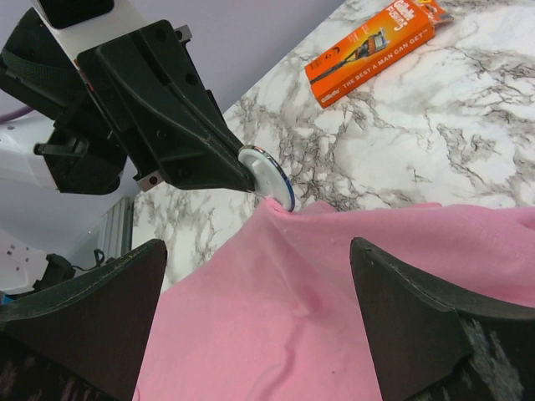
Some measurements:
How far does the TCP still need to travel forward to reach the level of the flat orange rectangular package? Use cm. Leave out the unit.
41.0
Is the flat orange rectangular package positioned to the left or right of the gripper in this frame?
right
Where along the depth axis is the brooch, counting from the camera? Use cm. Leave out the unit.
17.0
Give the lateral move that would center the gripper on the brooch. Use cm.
right by 0.5
